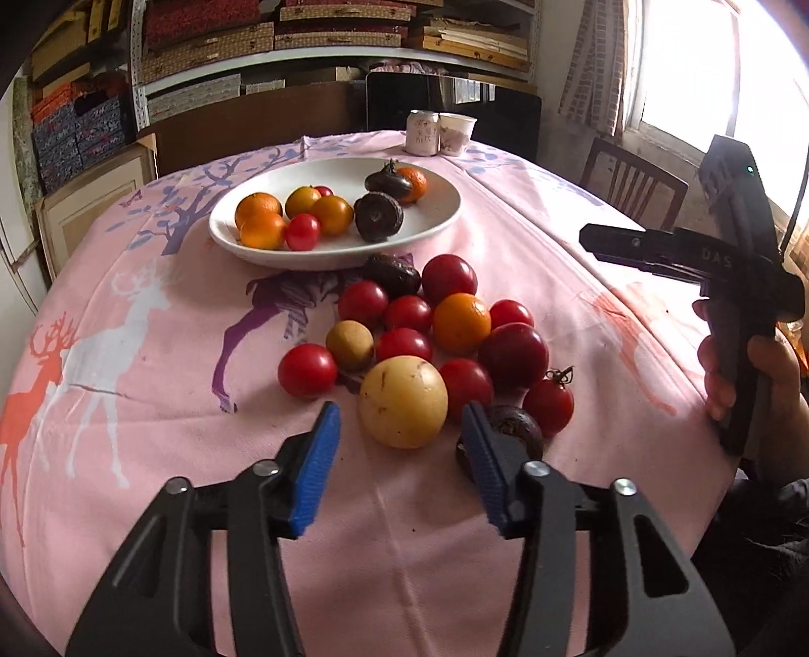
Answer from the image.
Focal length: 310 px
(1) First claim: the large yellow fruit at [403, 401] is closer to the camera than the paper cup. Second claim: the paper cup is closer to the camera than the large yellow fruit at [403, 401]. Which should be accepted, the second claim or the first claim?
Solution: The first claim
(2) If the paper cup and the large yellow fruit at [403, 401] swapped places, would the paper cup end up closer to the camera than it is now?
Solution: Yes
